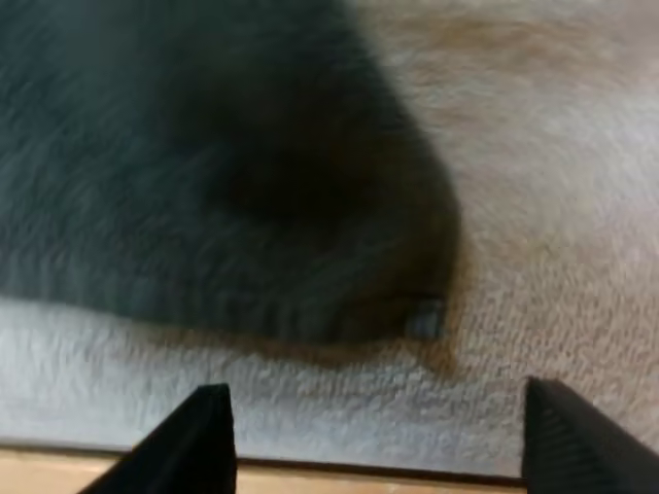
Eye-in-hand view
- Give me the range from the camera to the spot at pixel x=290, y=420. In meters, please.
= 0.194
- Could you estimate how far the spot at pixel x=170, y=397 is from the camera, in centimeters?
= 18.8
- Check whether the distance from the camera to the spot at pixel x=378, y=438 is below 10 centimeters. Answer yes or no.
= No
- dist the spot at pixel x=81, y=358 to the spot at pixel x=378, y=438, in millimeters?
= 93
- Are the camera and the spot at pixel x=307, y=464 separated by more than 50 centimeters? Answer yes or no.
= No
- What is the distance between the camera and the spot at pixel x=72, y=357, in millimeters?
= 182
